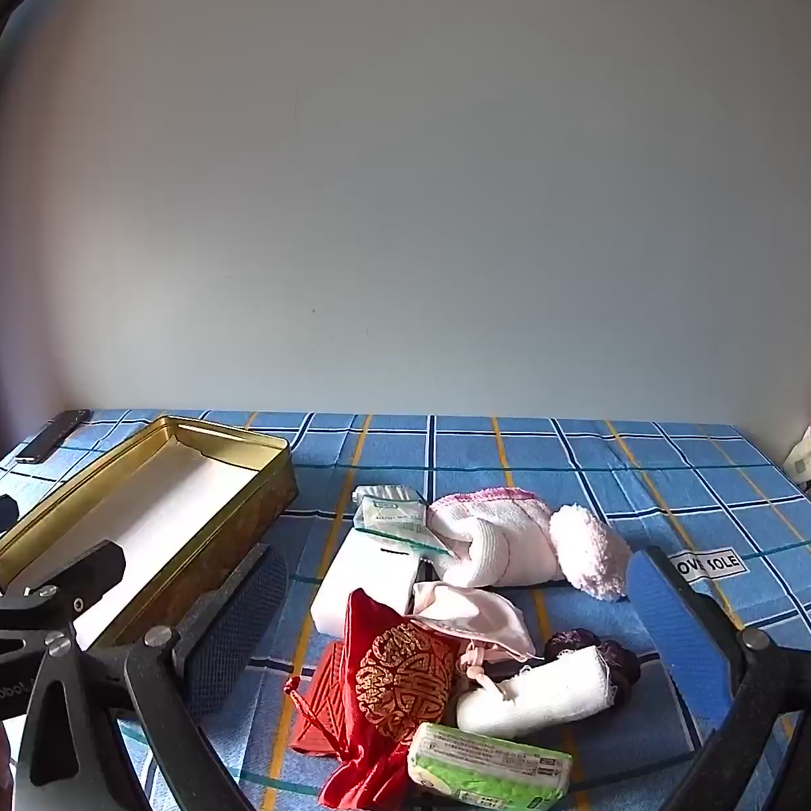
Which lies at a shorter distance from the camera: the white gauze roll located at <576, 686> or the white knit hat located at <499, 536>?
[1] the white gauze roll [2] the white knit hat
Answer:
1
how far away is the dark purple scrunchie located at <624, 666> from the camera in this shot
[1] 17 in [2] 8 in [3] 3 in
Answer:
2
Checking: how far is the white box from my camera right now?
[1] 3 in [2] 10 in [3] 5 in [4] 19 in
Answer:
2
